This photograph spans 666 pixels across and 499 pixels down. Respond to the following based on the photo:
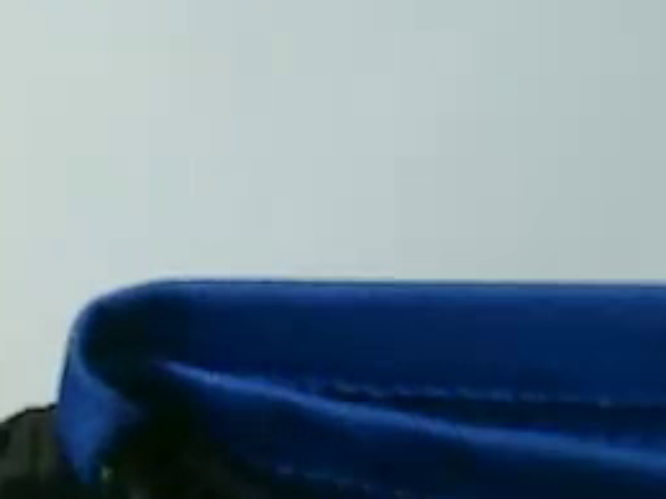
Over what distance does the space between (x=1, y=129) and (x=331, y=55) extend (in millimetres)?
168

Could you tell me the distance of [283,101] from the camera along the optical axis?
55.3 cm

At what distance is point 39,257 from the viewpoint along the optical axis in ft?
1.845

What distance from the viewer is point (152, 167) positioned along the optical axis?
1.826 ft

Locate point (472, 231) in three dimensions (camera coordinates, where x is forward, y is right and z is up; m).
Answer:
(0.549, 0.063, 0.008)

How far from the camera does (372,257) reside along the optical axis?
1.813 ft

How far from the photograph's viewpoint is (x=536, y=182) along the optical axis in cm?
54.7

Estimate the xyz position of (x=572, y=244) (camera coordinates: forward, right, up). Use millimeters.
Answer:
(547, 106, 2)

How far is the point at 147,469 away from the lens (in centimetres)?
12.1

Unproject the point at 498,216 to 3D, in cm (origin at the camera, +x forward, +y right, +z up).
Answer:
(54.8, 7.4, 1.5)

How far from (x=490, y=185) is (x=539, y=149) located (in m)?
0.026

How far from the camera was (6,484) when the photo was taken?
113 mm

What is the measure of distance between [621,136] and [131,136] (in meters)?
0.224

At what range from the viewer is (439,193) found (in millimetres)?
549

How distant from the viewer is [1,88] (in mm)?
562
